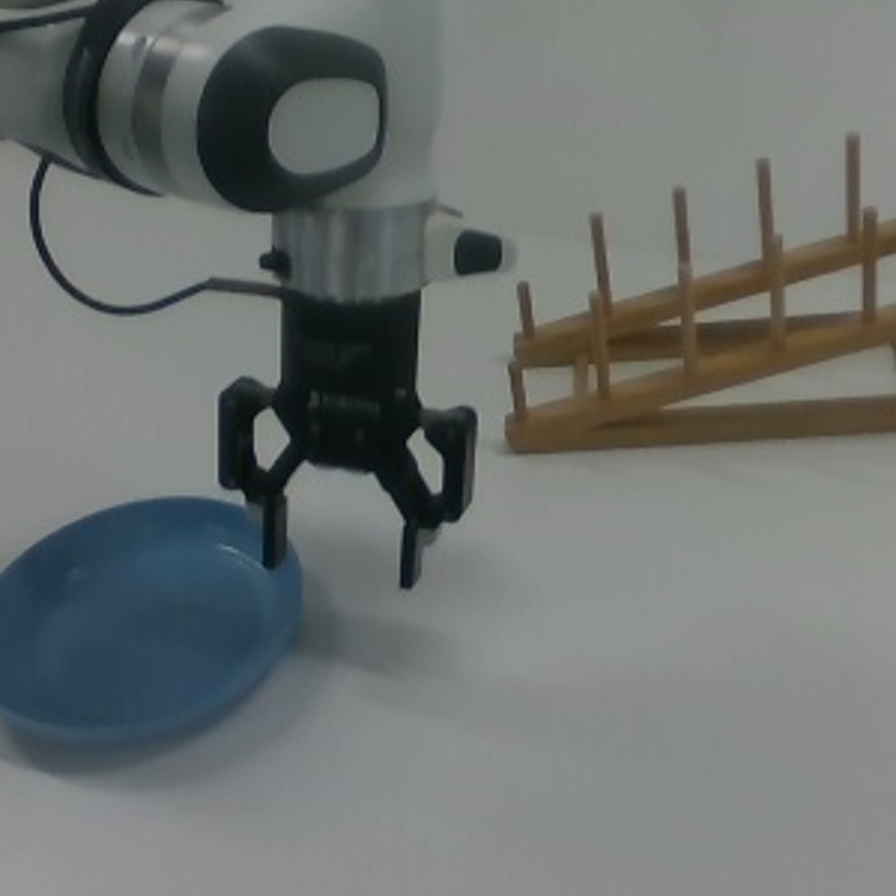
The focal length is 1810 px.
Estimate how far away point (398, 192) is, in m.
0.92
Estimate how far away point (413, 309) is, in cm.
95.6
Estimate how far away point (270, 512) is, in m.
1.00
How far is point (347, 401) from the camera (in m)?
0.97
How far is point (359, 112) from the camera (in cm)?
86.2
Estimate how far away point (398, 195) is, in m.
0.92
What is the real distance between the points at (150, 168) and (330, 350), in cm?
14.4
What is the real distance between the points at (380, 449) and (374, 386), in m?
0.04
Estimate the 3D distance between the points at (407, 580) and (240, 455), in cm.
11.5
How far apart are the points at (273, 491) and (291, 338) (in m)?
0.10
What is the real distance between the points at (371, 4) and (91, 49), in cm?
13.6
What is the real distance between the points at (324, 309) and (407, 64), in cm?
13.6
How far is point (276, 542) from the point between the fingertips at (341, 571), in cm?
4.0
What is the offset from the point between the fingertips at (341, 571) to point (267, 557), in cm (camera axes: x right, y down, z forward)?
-4.2, -0.9, -0.2
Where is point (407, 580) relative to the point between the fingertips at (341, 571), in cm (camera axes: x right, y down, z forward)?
3.7, 0.2, -2.2
